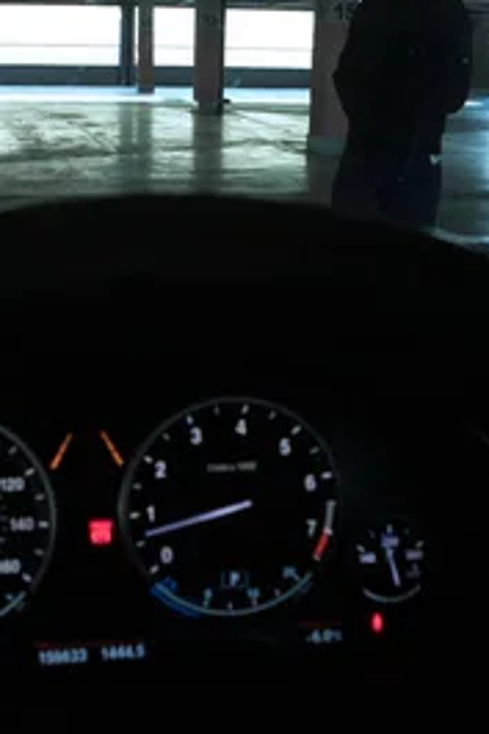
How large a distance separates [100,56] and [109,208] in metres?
47.0

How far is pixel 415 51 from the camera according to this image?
5756mm

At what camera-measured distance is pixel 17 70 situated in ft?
151

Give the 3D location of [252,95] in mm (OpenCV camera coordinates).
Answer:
(303, -9563, 44056)

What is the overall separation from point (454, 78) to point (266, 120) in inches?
977

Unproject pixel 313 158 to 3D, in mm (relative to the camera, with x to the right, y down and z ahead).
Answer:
(1165, -3521, 21269)

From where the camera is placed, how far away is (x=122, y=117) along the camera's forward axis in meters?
29.1

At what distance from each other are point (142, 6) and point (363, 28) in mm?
37350

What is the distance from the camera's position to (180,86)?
4863 centimetres

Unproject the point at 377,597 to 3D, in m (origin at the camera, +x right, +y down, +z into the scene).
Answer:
(0.18, 0.31, 1.76)

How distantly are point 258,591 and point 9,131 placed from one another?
77.0 ft

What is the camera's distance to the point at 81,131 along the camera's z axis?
24548 millimetres

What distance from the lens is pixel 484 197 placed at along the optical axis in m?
16.5

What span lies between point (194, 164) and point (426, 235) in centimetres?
1802

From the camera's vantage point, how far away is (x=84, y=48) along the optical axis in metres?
46.2

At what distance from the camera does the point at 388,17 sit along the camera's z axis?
5.70 metres

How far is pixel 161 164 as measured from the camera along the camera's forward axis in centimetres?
1883

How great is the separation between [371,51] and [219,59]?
27251 mm
